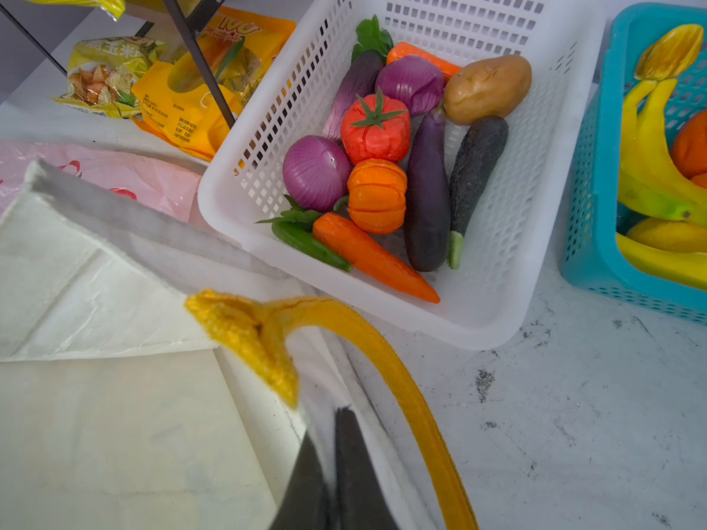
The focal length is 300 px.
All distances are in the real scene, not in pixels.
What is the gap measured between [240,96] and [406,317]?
27.5 centimetres

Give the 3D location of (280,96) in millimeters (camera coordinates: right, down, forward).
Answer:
(-71, -152, 277)

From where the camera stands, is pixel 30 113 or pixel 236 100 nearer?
pixel 236 100

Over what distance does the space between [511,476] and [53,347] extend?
0.353 meters

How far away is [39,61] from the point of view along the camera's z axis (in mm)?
438

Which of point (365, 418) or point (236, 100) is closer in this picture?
point (365, 418)

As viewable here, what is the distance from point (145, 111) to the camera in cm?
31.3

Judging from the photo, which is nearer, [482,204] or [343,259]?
[343,259]

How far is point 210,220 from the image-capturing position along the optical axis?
23.0 cm

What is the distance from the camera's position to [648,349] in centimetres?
30.3

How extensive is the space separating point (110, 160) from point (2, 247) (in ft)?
0.899

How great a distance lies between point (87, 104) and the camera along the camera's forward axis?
340mm

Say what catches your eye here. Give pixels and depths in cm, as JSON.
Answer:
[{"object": "white basket", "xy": [484, 321], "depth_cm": 21.3}, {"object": "tomato", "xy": [374, 126], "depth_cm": 29.5}]

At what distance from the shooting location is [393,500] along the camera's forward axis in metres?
0.234

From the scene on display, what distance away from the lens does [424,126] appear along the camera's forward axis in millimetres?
327

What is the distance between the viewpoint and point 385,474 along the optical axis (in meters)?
0.234

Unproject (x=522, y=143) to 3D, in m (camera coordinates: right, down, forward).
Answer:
(0.163, -0.112, 0.301)

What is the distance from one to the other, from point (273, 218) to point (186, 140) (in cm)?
13.1
